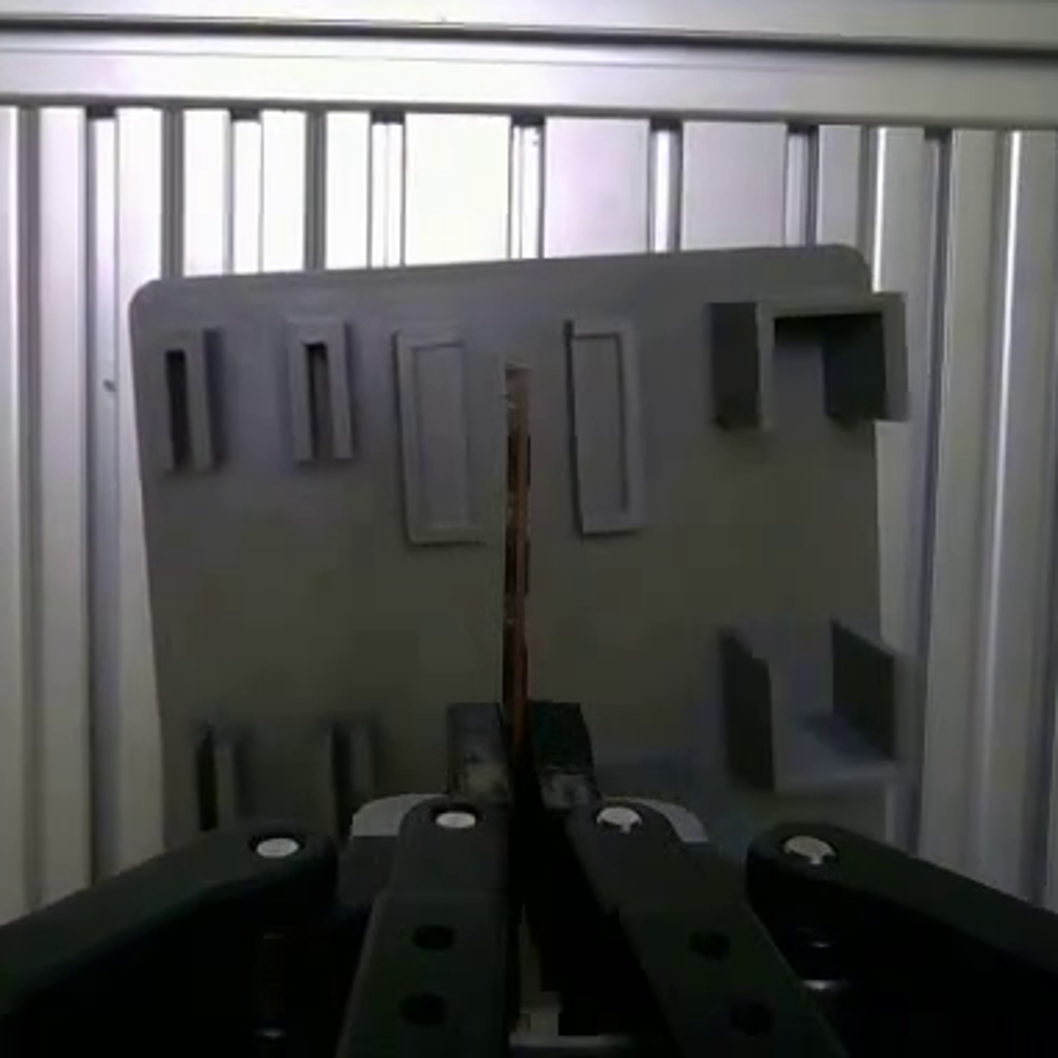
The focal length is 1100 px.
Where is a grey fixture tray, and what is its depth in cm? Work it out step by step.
Pixel: (317, 406)
Opposite edges: (152, 560), (872, 518)
Apparent span = √((872 - 152)² + (560 - 518)²) = 721 px
Real span ≈ 20.3 cm
Distance from the camera = focal length · real span / apparent span = 1100 · 20.3 / 721 = 31.0 cm
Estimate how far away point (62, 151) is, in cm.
30.1
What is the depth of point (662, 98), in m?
0.308
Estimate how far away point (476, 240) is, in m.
0.307
